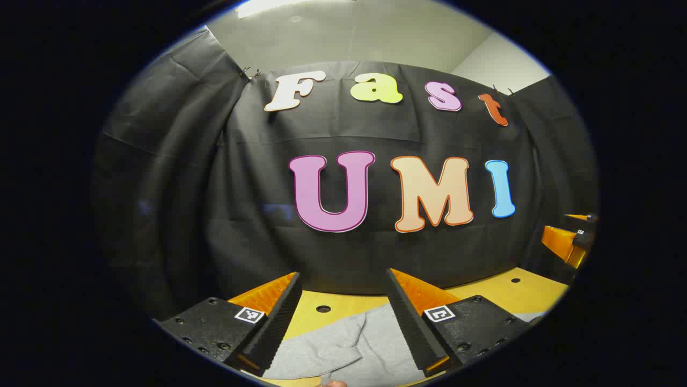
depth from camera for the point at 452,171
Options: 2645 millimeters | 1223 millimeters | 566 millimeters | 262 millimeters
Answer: 566 millimeters
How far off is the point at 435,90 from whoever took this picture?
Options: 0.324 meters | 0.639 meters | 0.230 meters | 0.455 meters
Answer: 0.639 meters
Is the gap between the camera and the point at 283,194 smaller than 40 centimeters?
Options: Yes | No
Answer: No
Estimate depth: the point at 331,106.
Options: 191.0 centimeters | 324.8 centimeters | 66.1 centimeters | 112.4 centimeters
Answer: 66.1 centimeters
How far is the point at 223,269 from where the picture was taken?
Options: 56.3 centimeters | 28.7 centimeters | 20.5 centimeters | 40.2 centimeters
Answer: 56.3 centimeters
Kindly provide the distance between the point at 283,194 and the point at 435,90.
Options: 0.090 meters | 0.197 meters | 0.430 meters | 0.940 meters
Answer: 0.940 meters
